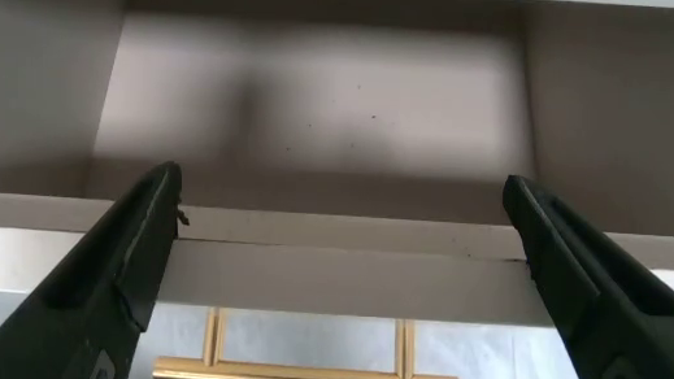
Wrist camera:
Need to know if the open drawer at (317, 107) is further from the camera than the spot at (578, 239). yes
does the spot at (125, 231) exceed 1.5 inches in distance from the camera yes
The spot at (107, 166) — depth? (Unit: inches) 11.5 inches
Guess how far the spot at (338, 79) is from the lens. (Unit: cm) 33.9 centimeters
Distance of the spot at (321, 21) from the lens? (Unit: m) 0.353 meters
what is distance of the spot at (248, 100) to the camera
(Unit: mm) 329 millimeters
